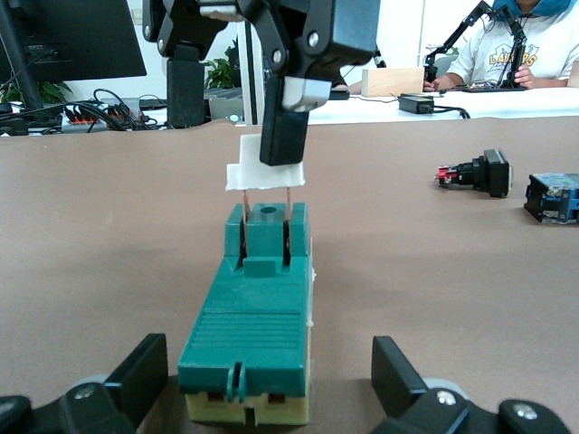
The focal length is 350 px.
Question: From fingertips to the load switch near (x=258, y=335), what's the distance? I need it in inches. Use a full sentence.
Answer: The separation between the fingertips and the load switch near (x=258, y=335) measures 1.7 inches.

